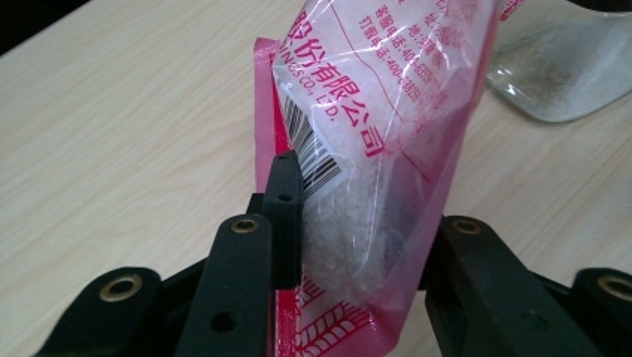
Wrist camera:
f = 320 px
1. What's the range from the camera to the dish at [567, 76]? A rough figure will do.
~7 in
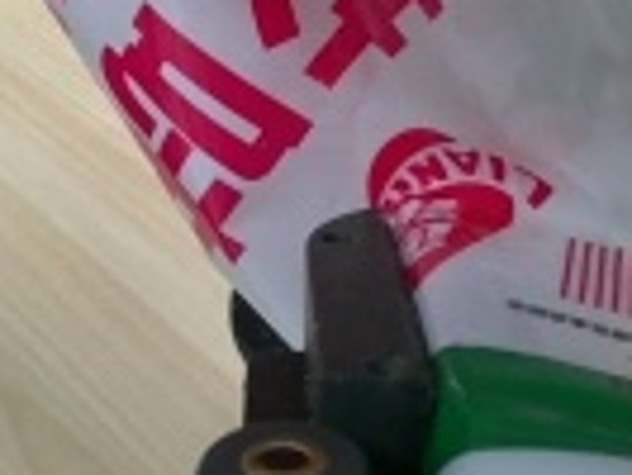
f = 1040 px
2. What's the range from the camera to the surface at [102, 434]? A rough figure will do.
~9 in
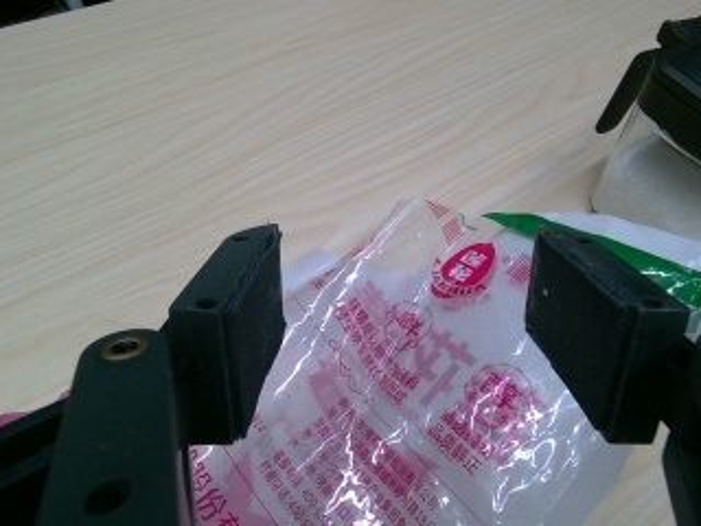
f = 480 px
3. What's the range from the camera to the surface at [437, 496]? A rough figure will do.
~5 in
